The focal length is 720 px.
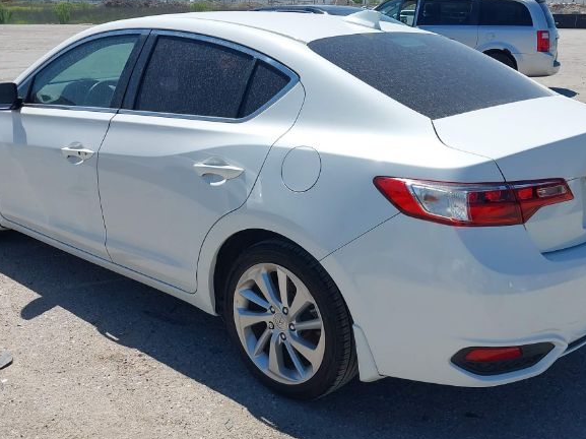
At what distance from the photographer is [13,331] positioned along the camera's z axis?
416 cm

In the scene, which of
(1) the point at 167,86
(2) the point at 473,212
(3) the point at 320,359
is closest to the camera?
(2) the point at 473,212

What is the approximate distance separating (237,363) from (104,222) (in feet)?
3.68

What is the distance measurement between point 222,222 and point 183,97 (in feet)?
2.61

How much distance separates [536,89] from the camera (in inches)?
152

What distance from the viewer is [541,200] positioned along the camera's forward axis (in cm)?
280

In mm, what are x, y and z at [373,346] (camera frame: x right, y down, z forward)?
(336, 530, 2997)

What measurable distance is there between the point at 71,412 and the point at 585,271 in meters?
2.40

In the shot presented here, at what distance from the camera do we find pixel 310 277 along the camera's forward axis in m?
3.09

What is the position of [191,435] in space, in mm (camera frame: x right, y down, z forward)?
(-458, 973, 3220)

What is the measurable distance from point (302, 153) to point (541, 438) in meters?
1.66

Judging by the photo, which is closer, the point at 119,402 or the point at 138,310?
the point at 119,402

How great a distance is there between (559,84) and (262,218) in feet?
45.6

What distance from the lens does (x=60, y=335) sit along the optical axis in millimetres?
4123

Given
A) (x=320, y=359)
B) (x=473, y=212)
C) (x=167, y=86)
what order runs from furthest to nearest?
(x=167, y=86) > (x=320, y=359) > (x=473, y=212)

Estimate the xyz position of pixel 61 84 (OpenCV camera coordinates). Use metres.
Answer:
(-1.48, -0.86, 4.60)

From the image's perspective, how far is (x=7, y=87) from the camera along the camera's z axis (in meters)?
4.68

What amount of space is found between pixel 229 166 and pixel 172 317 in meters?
1.39

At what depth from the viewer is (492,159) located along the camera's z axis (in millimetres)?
2754

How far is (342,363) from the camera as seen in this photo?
10.3 feet

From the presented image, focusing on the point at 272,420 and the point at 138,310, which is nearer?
the point at 272,420

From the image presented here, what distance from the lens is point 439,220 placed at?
272cm

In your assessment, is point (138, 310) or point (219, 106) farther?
point (138, 310)
